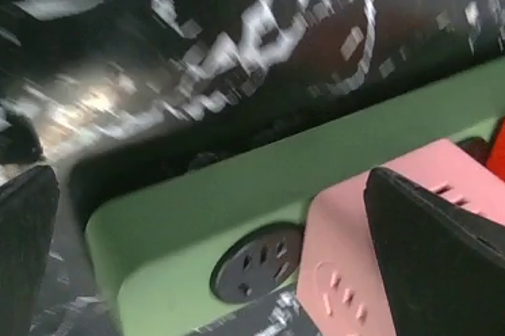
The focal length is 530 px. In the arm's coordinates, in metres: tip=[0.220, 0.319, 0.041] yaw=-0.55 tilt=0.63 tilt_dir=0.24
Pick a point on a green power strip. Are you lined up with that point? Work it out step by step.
Green power strip: pixel (159, 239)
Going straight down, the gripper lands at: (166, 132)
Offset right in the picture: about -0.014 m
Offset up in the picture: about -0.019 m
Picture right, in the arm's axes = (cos(yaw), sin(yaw)) = (cos(-0.55), sin(-0.55)) = (0.853, -0.523)
Picture up, in the arm's axes = (-sin(yaw), cos(yaw)) = (0.523, 0.853)
Move = offset right * picture right + offset up * picture up = -0.014 * (0.853, -0.523) + (-0.019) * (0.523, 0.853) = (-0.022, -0.009) m
New position = tip + move = (0.220, 0.319) + (-0.022, -0.009) = (0.198, 0.310) m
Length of the move = sqrt((-0.022)^2 + (-0.009)^2) = 0.024 m
Lined up (within 0.02 m)? 0.024 >= 0.02, so no
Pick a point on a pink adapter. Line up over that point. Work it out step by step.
Pink adapter: pixel (341, 294)
Going straight down, the gripper lands at: (166, 132)
Offset right in the picture: about 0.032 m
Offset up in the picture: about -0.037 m
Picture right, in the arm's axes = (cos(yaw), sin(yaw)) = (cos(-0.55), sin(-0.55)) = (0.853, -0.523)
Picture up, in the arm's axes = (-sin(yaw), cos(yaw)) = (0.523, 0.853)
Move = offset right * picture right + offset up * picture up = 0.032 * (0.853, -0.523) + (-0.037) * (0.523, 0.853) = (0.008, -0.048) m
New position = tip + move = (0.220, 0.319) + (0.008, -0.048) = (0.228, 0.271) m
Length of the move = sqrt(0.008^2 + (-0.048)^2) = 0.049 m
Lined up to begin with (within 0.02 m)? 0.049 >= 0.02, so no
